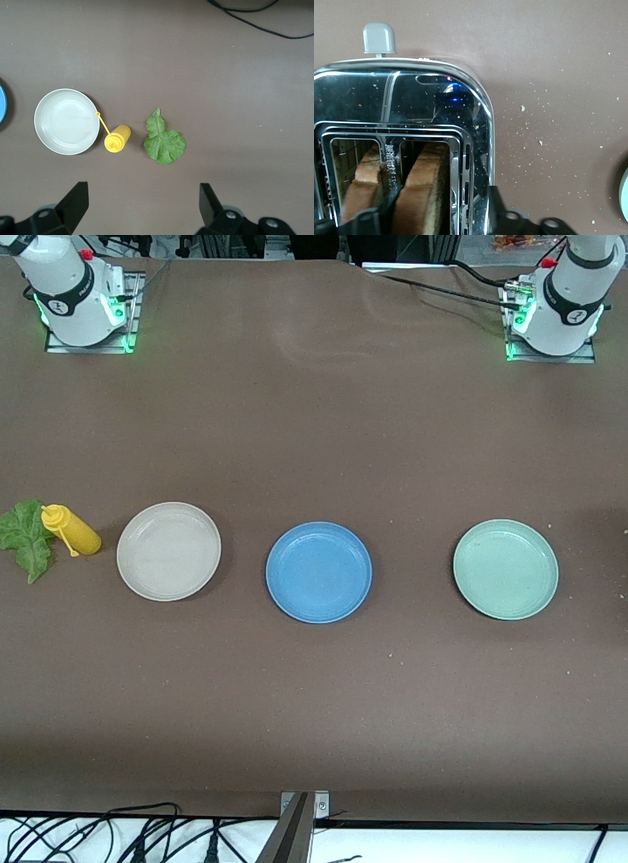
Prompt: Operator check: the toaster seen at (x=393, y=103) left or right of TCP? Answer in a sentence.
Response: To center on the toaster seen at (x=393, y=103), the arm must translate left.

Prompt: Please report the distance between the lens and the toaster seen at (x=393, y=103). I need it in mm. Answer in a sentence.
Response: From the viewpoint of this photo, the toaster seen at (x=393, y=103) is 139 mm away.

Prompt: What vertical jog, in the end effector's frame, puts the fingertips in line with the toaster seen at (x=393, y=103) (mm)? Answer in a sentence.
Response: In the wrist camera image, the vertical offset of the toaster seen at (x=393, y=103) from the gripper's pointing line is 73 mm up.

